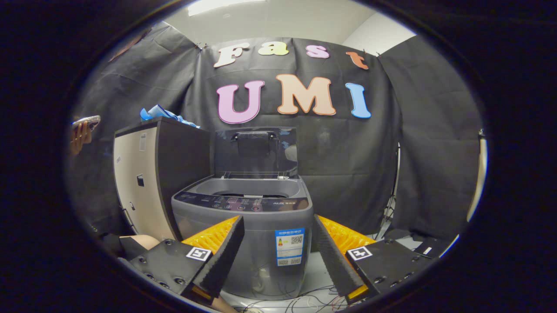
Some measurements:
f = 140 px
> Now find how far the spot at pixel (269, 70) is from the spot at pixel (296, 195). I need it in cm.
Roughly 82.4 cm.
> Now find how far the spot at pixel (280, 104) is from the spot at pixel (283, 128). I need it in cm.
Roughly 25.6 cm.
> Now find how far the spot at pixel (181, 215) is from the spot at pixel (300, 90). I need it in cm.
Roughly 81.9 cm.
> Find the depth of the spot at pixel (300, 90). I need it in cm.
Estimated at 69.1 cm.
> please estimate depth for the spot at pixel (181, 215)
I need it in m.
It's roughly 0.255 m from the lens.
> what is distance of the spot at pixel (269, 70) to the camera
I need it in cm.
About 69.2 cm.
